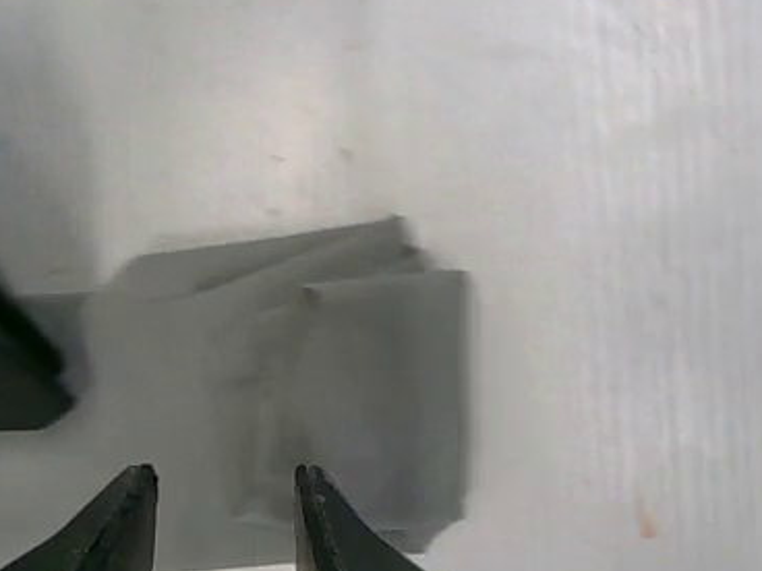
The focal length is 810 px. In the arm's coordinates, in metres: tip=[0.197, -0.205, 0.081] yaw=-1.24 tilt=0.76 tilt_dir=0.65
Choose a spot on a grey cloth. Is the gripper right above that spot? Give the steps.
Grey cloth: at (232, 363)
Where the gripper would land: (313, 402)
Offset right in the image ~ -0.023 m
Offset up in the image ~ 0.009 m
Image right, in the arm's axes = (cos(yaw), sin(yaw)) = (cos(-1.24), sin(-1.24)) = (0.325, -0.946)
Image up, in the arm's axes = (-sin(yaw), cos(yaw)) = (0.946, 0.325)
Move = offset right * image right + offset up * image up = -0.023 * (0.325, -0.946) + 0.009 * (0.946, 0.325) = (0.001, 0.025) m
New position = tip + move = (0.197, -0.205) + (0.001, 0.025) = (0.198, -0.180) m
Distance to move = sqrt(0.001**2 + 0.025**2) = 0.025 m
Lined up (within 0.02 m)? 0.025 >= 0.02, so no
